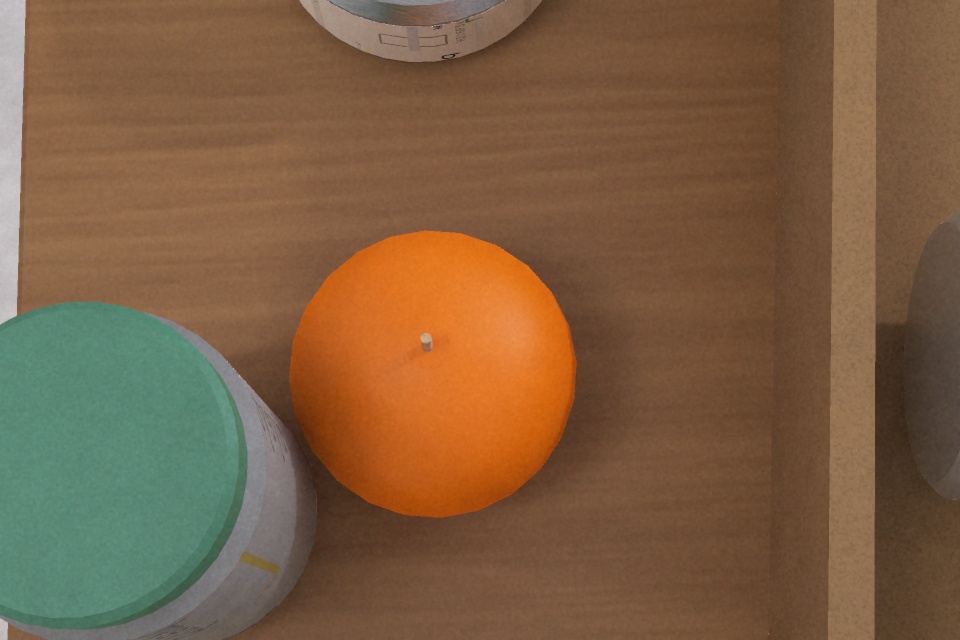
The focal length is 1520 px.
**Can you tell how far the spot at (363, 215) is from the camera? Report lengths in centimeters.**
43.5cm

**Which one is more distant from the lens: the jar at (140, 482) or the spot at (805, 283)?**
the spot at (805, 283)

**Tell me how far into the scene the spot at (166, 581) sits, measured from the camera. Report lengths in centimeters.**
29.4cm

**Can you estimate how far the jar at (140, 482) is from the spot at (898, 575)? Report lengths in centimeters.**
21.4cm

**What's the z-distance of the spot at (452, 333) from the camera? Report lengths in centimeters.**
35.9cm

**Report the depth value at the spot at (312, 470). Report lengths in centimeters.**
42.0cm

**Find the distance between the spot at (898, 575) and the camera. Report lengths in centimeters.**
40.9cm

